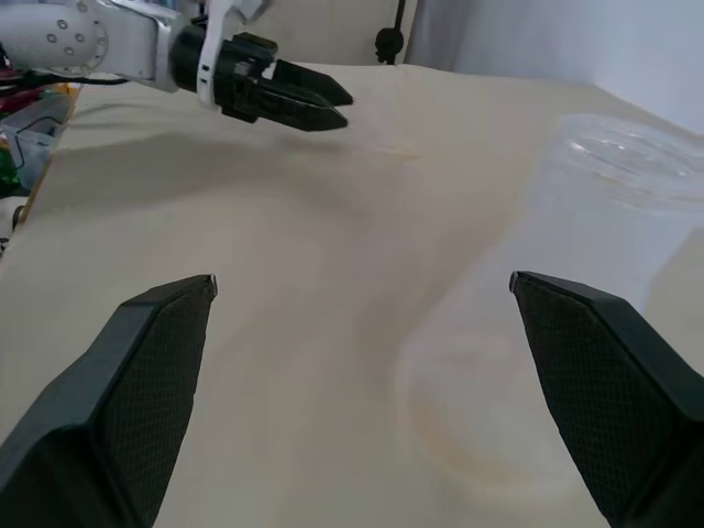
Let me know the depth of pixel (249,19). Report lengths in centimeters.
About 33.4 cm
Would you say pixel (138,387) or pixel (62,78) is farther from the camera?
Pixel (62,78)
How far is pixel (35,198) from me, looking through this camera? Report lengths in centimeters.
About 30.4 cm
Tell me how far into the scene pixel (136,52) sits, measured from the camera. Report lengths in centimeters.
About 31.8 cm
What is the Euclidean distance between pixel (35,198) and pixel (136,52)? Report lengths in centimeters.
About 12.9 cm
